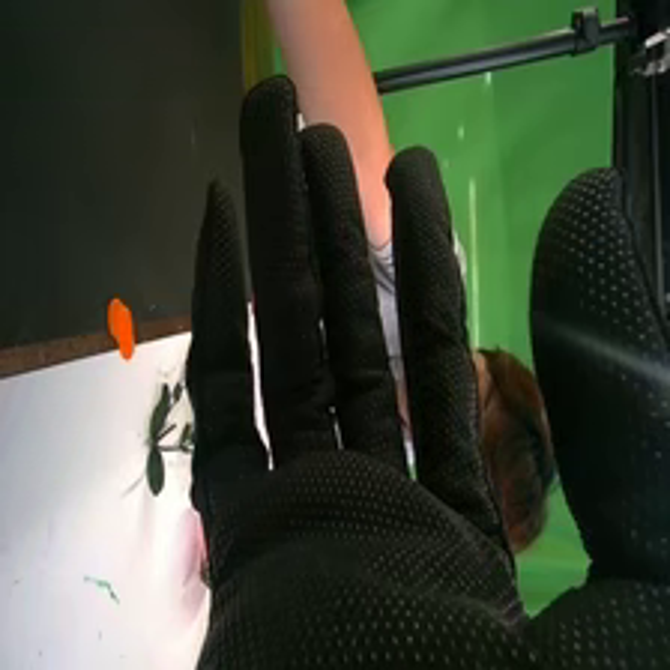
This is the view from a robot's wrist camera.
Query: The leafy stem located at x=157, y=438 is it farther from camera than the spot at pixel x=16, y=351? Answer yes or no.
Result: Yes
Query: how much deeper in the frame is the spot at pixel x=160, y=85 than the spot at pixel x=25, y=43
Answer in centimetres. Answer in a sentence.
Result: The depth of the spot at pixel x=160, y=85 minus the depth of the spot at pixel x=25, y=43 comes out to 8.8 cm.
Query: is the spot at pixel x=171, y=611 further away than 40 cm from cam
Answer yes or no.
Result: No
